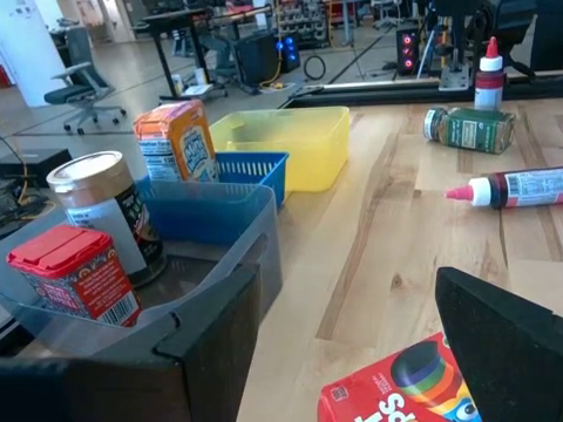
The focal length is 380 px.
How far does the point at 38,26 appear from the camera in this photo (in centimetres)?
351.0

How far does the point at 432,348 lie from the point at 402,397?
0.109ft

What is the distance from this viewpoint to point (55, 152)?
292.0 centimetres

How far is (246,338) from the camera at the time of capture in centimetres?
9.1

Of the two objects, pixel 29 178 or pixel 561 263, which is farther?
pixel 29 178

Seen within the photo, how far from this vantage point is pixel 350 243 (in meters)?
0.376

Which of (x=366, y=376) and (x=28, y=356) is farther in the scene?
(x=28, y=356)

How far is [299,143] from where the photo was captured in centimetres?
44.0

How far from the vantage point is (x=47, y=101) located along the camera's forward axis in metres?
3.539

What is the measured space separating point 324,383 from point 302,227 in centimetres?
18.9

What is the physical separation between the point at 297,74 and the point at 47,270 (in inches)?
131.41

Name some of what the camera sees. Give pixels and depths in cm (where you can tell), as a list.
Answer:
- yellow bin (294, 140)
- blue bin (251, 175)
- grey bin (189, 239): 41.4 cm

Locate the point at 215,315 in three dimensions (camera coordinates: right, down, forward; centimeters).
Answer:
(-1.3, 2.0, 7.4)

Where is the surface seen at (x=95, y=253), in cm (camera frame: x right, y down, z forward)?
(-13.1, 3.0, 27.9)

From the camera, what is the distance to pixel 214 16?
10.840 ft

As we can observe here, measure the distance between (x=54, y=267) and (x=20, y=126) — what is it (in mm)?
4131

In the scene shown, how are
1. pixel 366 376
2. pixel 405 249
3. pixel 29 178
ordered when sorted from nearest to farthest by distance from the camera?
1. pixel 366 376
2. pixel 405 249
3. pixel 29 178

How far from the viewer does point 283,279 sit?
1.150 feet
